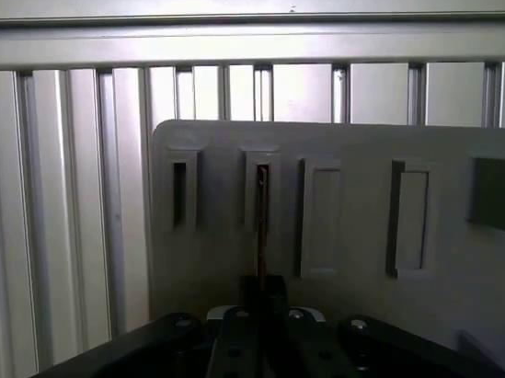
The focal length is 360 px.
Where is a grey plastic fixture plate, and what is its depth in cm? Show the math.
Pixel: (373, 237)
Edges: (335, 321), (340, 124)
Size in pixels = √((340 − 335)² + (321 − 124)²) = 197 px
Real size ≈ 10.0 cm
Distance from the camera = focal length × real size ÷ size in pixels = 360 × 10.0 ÷ 197 = 18.3 cm
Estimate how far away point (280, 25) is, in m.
0.180
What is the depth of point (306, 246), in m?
0.173
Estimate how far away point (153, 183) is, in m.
0.174
